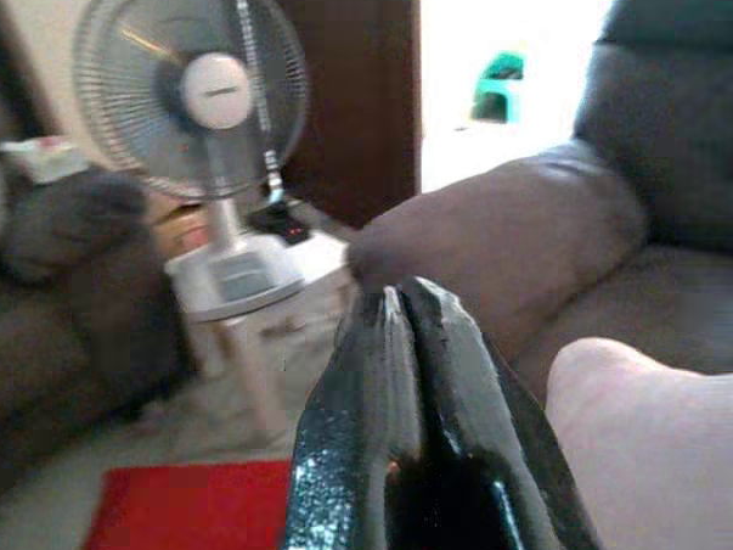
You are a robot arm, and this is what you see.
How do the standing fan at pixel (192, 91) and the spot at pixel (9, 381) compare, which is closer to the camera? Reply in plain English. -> That would be the standing fan at pixel (192, 91).
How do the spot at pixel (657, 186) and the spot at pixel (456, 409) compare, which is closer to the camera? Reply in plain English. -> That would be the spot at pixel (456, 409).
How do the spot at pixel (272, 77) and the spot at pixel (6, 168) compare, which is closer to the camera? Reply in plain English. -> That would be the spot at pixel (272, 77).
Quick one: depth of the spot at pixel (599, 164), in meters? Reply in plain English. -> 0.849 m.
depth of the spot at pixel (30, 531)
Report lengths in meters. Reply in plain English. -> Depth: 0.878 m.
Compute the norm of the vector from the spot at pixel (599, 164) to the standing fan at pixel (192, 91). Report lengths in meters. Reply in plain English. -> 0.669 m
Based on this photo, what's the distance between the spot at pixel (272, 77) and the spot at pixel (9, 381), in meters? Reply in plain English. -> It's about 0.671 m.
